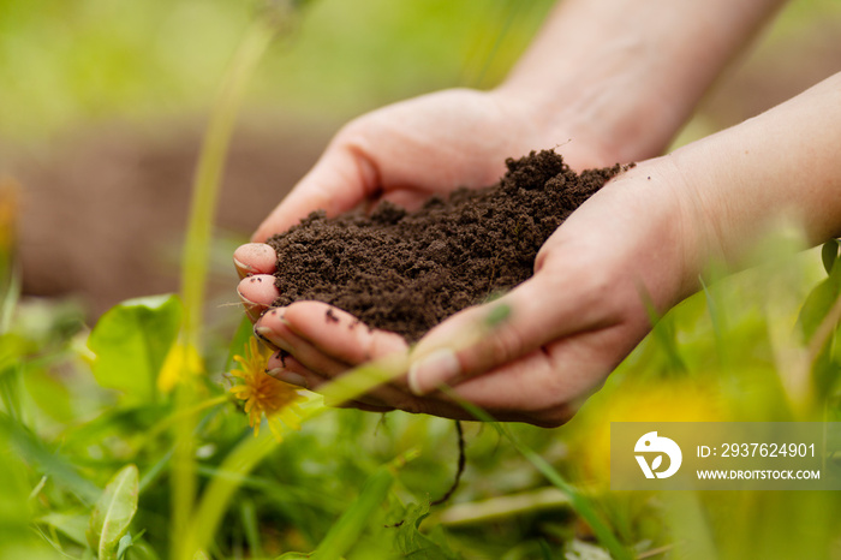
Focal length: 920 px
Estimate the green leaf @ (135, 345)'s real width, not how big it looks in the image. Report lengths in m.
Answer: Around 0.040 m.
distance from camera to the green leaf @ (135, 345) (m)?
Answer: Around 0.358 m.
